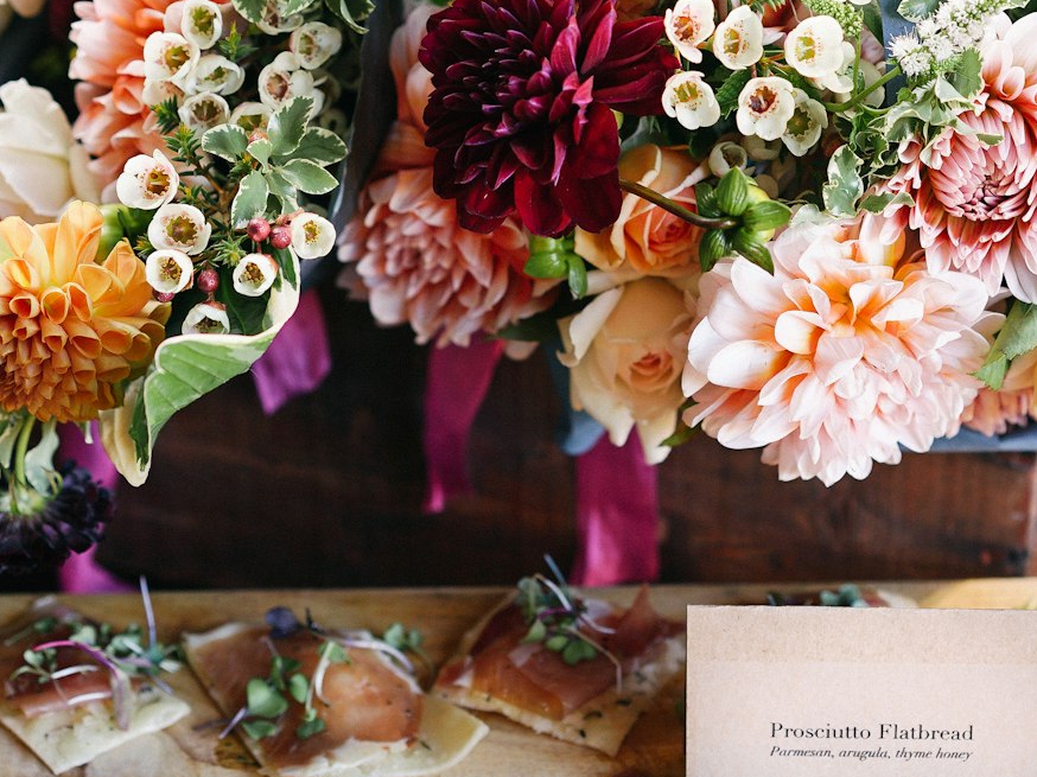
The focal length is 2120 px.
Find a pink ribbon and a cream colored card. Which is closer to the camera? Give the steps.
Pink ribbon: pixel (453, 414), depth ≈ 63.5 cm
Cream colored card: pixel (877, 717), depth ≈ 53.5 cm
Depths: 53.5 < 63.5
Answer: cream colored card
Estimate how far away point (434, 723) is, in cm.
58.3
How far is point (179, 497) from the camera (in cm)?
70.4
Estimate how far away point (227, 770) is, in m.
0.571
